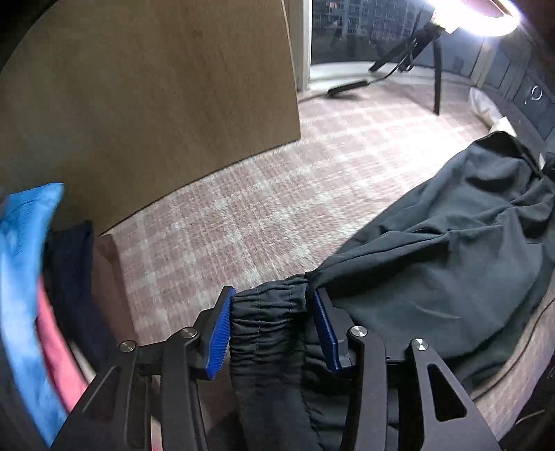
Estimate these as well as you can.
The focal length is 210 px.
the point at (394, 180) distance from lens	0.224 m
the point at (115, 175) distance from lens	0.201 m
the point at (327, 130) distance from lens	0.261 m
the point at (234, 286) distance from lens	0.186 m
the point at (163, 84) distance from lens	0.153 m
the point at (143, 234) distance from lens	0.212 m
